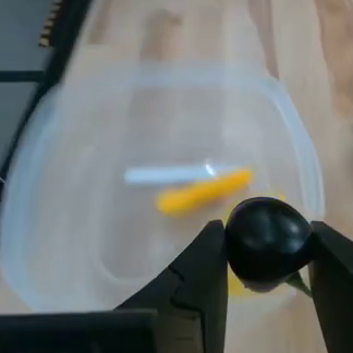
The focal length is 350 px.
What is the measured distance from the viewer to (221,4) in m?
0.363

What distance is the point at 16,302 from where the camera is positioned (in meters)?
0.226

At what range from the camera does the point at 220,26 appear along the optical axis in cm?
34.4

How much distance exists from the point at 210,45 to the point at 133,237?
0.195 metres

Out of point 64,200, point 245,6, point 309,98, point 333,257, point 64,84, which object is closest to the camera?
point 333,257

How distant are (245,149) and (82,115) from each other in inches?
5.11

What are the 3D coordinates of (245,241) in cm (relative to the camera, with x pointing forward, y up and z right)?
(9.3, -1.7, 1.8)

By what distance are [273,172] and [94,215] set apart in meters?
0.124

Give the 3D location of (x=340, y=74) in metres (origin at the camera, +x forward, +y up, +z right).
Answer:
(0.289, 0.088, 0.141)

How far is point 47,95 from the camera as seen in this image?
31.4 cm

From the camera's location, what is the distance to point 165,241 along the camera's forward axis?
0.751 ft

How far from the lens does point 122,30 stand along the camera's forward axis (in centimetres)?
35.7

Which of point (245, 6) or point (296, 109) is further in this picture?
point (245, 6)

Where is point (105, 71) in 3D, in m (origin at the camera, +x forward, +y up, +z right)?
(0.324, 0.091, -0.060)

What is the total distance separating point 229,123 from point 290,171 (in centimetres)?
6.0

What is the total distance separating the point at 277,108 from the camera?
278 mm

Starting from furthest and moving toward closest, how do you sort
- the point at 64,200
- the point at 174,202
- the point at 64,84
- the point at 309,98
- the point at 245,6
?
the point at 245,6 → the point at 64,84 → the point at 309,98 → the point at 64,200 → the point at 174,202

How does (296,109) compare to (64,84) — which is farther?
(64,84)

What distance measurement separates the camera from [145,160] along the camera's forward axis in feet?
0.861

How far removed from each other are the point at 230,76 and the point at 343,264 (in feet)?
0.829

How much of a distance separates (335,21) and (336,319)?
0.333 metres

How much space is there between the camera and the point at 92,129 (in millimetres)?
285

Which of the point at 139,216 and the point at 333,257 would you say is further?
the point at 139,216
